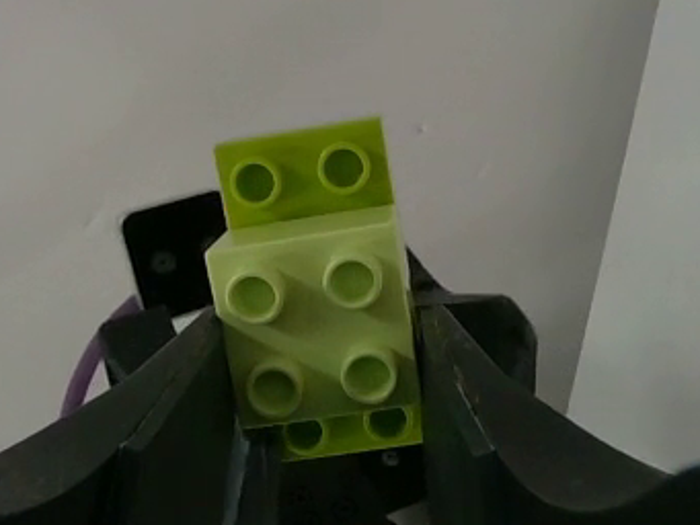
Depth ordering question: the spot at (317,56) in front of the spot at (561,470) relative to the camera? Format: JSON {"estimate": false}
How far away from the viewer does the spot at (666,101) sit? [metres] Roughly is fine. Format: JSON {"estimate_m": 0.61}
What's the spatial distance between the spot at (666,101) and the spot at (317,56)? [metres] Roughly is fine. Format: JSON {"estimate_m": 0.29}
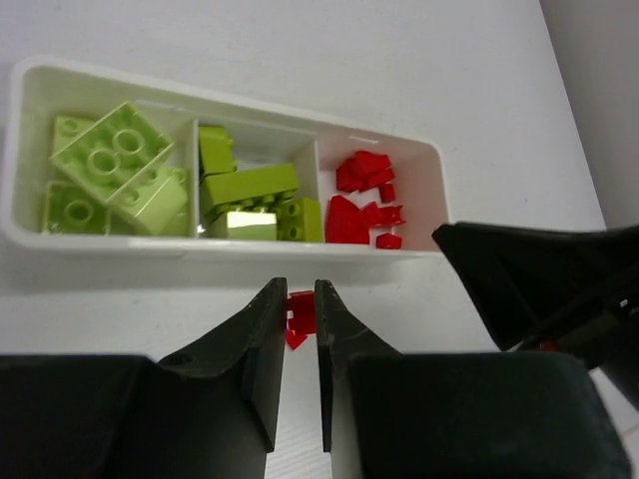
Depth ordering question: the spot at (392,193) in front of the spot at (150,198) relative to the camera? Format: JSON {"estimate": false}
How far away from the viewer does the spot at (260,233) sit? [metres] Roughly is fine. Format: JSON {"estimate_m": 0.24}
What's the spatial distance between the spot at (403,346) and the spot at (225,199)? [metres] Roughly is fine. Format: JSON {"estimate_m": 0.20}
